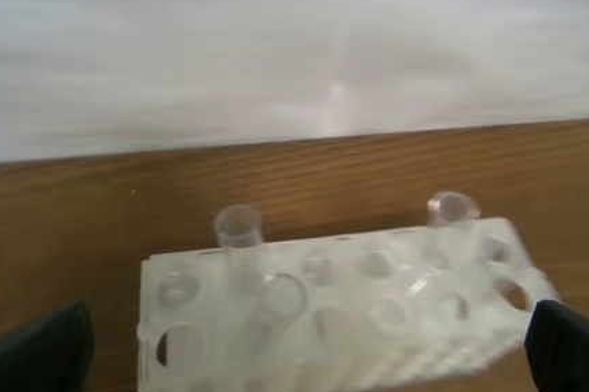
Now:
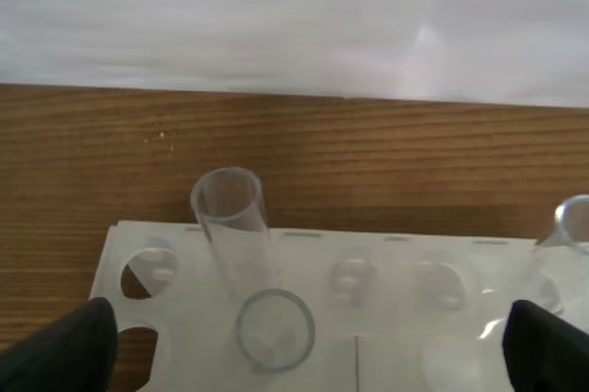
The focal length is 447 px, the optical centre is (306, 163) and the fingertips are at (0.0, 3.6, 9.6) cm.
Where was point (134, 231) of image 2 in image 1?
[161, 261]
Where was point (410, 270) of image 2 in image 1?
[354, 258]
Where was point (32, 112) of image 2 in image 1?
[8, 187]
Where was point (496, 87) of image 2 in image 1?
[393, 119]
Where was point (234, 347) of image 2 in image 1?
[249, 324]
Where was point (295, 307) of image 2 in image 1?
[294, 284]
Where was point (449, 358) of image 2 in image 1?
[387, 309]
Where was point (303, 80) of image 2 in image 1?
[245, 132]
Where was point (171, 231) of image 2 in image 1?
[188, 257]
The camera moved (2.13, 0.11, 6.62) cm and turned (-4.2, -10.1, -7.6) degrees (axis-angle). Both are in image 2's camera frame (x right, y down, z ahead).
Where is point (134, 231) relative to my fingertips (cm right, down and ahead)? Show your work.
Same point in image 1: (161, 261)
Lens distortion: small
With the camera's turn undone = (161, 261) rotated by (4.2, 10.1, 7.6) degrees = (236, 210)
Parallax in x = 236 − 134 = 102 px
Pixels from centre = 236 − 306 = -70 px
Depth = (focal length × move right − pixels from centre × move ahead) ÷ parallax = (447 × 2.13 − (-70) × 6.62) ÷ 102 = (952.11 − (-463.4)) ÷ 102 = 1415.51 ÷ 102 = 13.9 cm
Right of the camera = (x − centre x) × depth ÷ focal length = (134 − 306) × 13.9 ÷ 447 = -5.3 cm
Down from the camera = (y − centre y) × depth ÷ focal length = (231 − 163) × 13.9 ÷ 447 = 2.1 cm
From the fingertips = (right, down, depth) − fingertips = (-5.3, 2.1, 13.9) − (0.0, 3.6, 9.6) = (-5.3, -1.5, 4.3) cm
Between the fingers? no
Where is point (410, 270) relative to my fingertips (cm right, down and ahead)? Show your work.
Same point in image 1: (354, 258)
Lens distortion: small
With the camera's turn undone = (354, 258) rotated by (4.2, 10.1, 7.6) degrees = (423, 238)
Parallax in y = 238 − 270 = -32 px
Pixels from centre = 238 − 163 = 75 px
Depth = (focal length × move down − pixels from centre × move ahead) ÷ parallax = (447 × 0.11 − 75 × 6.62) ÷ (-32) = (49.17 − 496.5) ÷ (-32) = -447.33 ÷ (-32) = 14.0 cm
Right of the camera = (x − centre x) × depth ÷ focal length = (410 − 306) × 14.0 ÷ 447 = 3.3 cm
Down from the camera = (y − centre y) × depth ÷ focal length = (270 − 163) × 14.0 ÷ 447 = 3.4 cm
From the fingertips = (right, down, depth) − fingertips = (3.3, 3.4, 14.0) − (0.0, 3.6, 9.6) = (3.3, -0.2, 4.4) cm
Between the fingers? no
